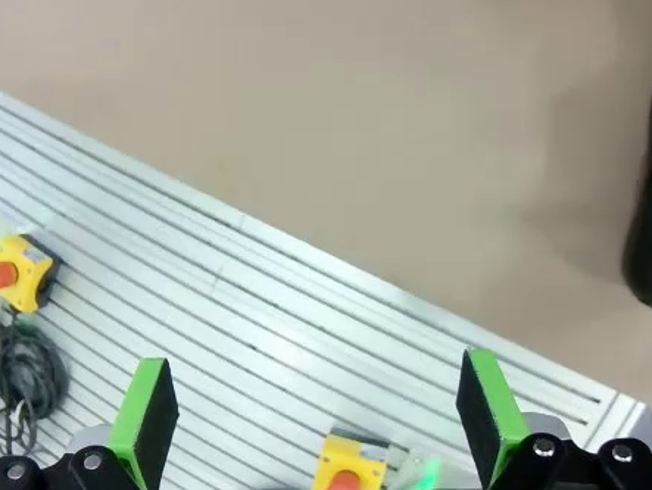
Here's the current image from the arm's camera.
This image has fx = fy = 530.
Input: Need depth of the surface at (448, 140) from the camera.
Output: The camera is 42.4 centimetres from the surface at (448, 140).
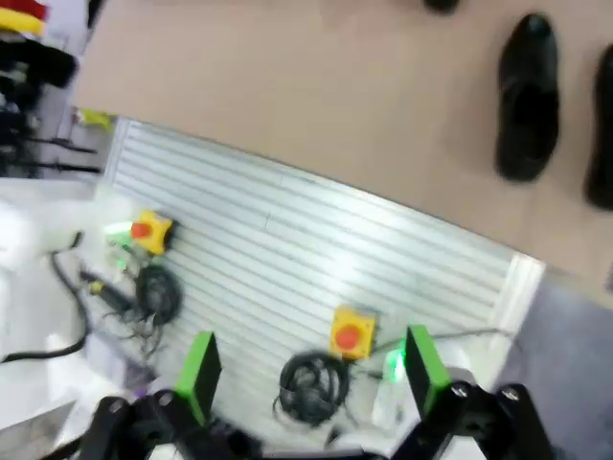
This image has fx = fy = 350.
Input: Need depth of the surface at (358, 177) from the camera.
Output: The camera is 50.1 centimetres from the surface at (358, 177).
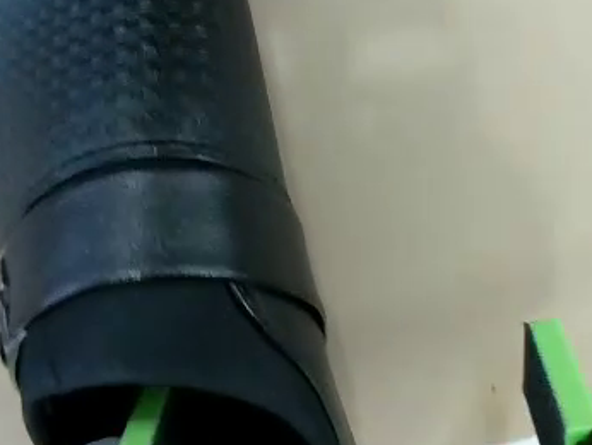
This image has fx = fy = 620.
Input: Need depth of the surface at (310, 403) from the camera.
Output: The camera is 11.3 centimetres from the surface at (310, 403).
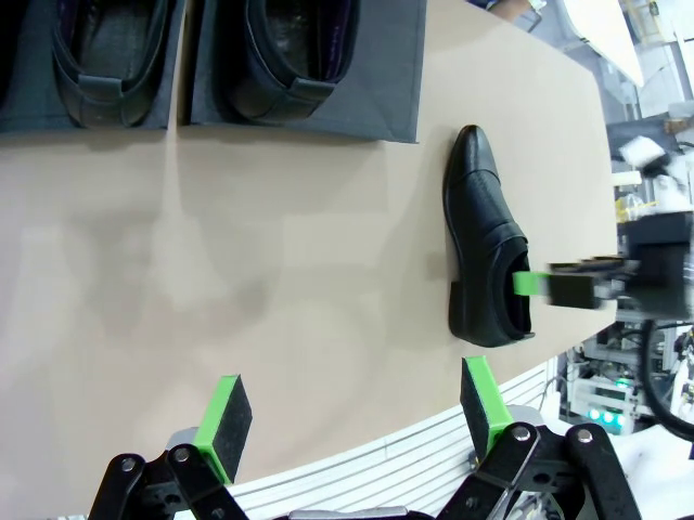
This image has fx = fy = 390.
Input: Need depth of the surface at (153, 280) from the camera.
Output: The camera is 30.7 centimetres from the surface at (153, 280).
